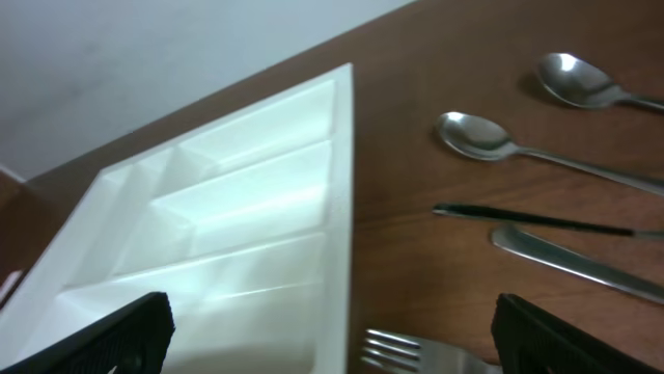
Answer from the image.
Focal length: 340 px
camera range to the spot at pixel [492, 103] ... 314mm
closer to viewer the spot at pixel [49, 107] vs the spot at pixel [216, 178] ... The spot at pixel [216, 178]
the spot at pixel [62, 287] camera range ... 361mm
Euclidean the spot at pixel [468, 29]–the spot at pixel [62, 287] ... 552mm
